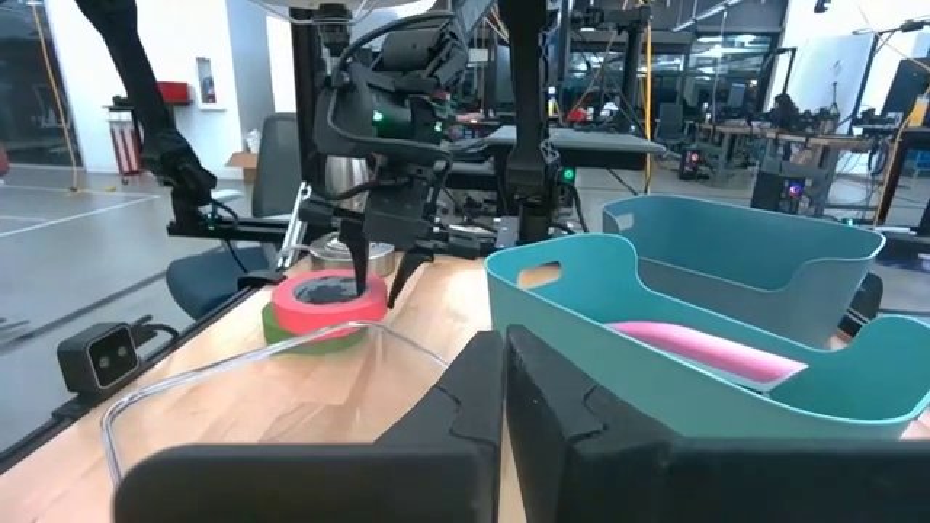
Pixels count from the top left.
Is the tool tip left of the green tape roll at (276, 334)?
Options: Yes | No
No
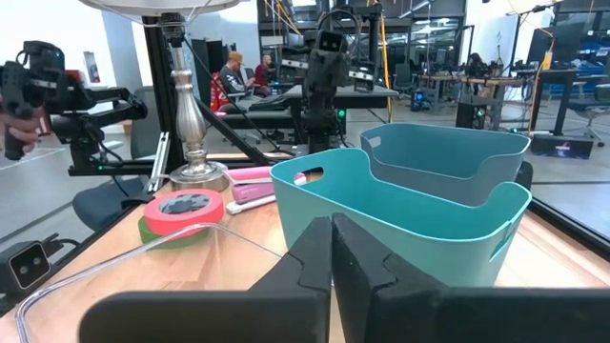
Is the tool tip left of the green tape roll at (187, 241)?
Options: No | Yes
No
